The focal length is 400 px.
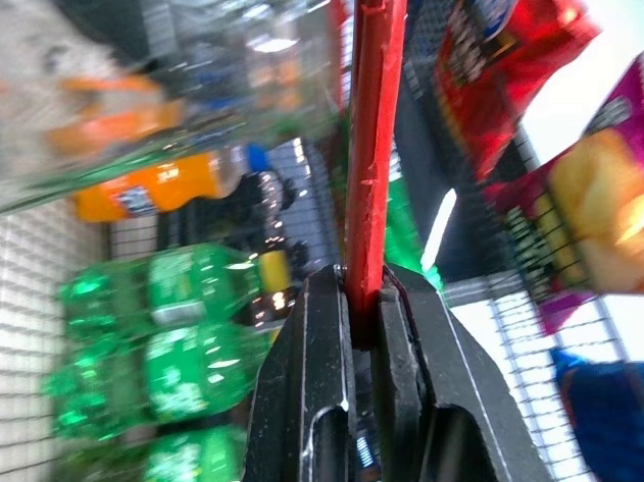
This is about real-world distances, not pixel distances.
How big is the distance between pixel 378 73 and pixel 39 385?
0.283m

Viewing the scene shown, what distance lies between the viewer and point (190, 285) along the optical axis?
0.276 m

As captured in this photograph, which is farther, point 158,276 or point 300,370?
point 158,276

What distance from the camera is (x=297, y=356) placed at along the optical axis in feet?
0.219

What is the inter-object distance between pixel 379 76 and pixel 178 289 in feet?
0.797

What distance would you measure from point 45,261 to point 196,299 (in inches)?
4.21

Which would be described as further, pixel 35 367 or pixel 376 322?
pixel 35 367

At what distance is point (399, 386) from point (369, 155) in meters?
0.039

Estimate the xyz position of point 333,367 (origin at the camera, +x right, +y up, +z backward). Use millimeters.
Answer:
(2, -20, -63)

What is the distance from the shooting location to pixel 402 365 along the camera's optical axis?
0.066 metres

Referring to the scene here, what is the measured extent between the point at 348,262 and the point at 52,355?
0.882 feet

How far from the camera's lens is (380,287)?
0.080m

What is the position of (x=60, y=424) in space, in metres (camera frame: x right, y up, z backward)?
(-0.165, -0.116, -0.247)

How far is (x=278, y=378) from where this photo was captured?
0.216 ft

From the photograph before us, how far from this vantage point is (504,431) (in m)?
0.057

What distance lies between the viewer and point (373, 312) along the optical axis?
0.081 meters

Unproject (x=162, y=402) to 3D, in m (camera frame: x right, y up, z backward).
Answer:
(-0.098, -0.099, -0.244)

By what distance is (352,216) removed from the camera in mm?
74

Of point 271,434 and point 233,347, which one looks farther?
point 233,347

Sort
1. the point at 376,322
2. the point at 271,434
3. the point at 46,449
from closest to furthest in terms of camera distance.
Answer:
the point at 271,434 → the point at 376,322 → the point at 46,449

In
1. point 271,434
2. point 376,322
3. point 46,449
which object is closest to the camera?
point 271,434

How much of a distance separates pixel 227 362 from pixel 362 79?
0.231m

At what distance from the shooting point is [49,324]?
0.862 ft
